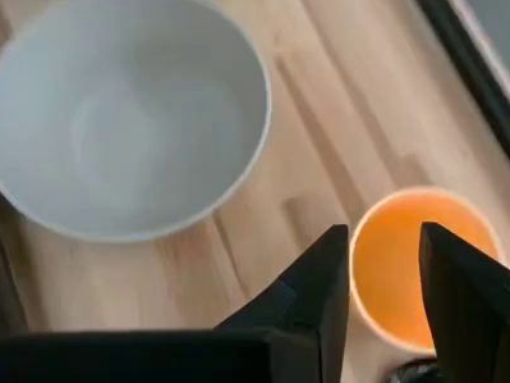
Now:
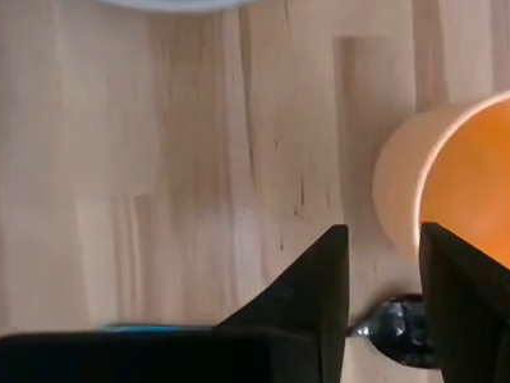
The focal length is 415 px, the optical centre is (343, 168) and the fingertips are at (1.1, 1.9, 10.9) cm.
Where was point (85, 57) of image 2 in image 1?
[116, 285]
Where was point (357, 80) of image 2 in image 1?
[302, 222]
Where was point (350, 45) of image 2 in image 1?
[291, 204]
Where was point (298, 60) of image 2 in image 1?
[261, 229]
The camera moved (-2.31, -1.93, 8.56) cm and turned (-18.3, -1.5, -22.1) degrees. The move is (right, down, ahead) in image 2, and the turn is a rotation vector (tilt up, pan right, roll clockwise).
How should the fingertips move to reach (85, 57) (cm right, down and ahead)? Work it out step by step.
In image 1: (116, 285)
Lens distortion: small
Without the rotation = (116, 285) rotated by (18.3, 1.5, 22.1) degrees = (129, 63)
Shift in x = 129 - 85 = 44 px
Pixels from centre = 129 - 343 = -214 px
Depth = (focal length * move right - pixels from centre * move ahead) / shift = (415 * (-2.31) - (-214) * 8.56) / 44 = (-958.65 - (-1831.84)) / 44 = 873.19 / 44 = 19.8 cm
Right of the camera ~ -12.5 cm
Down from the camera ~ -5.4 cm
From the fingertips = (right, down, depth) - fingertips = (-12.5, -5.4, 19.8) - (1.1, 1.9, 10.9) = (-13.6, -7.3, 8.9) cm
Would the fingertips close on that exact spot? no
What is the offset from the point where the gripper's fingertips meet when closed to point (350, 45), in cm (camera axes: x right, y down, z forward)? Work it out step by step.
In image 1: (291, 204)
Lens distortion: small
Without the rotation = (291, 204) rotated by (18.3, 1.5, 22.1) degrees = (316, 52)
Shift in x = 316 - 350 = -34 px
Pixels from centre = 316 - 343 = -27 px
Depth = (focal length * move right - pixels from centre * move ahead) / shift = (415 * (-2.31) - (-27) * 8.56) / (-34) = (-958.65 - (-231.12)) / (-34) = -727.53 / (-34) = 21.4 cm
Right of the camera = (x - centre x) * depth / focal length = (350 - 343) * 21.4 / 415 = 0.4 cm
Down from the camera = (y - centre y) * depth / focal length = (45 - 168) * 21.4 / 415 = -6.3 cm
From the fingertips = (right, down, depth) - fingertips = (0.4, -6.3, 21.4) - (1.1, 1.9, 10.9) = (-0.7, -8.2, 10.5) cm
Would the fingertips close on that exact spot? no
